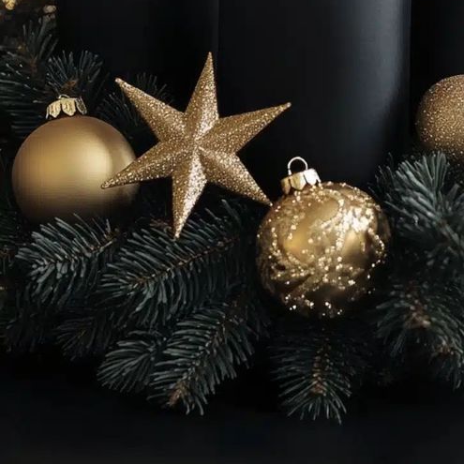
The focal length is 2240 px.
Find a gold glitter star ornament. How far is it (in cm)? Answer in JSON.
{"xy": [196, 144], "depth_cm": 83.2}
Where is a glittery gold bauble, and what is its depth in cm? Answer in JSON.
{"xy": [320, 244], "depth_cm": 80.0}
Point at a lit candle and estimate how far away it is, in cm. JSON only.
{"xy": [319, 28], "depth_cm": 83.2}
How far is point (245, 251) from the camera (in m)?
0.831
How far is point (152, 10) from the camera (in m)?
0.896
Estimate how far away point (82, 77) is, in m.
0.891
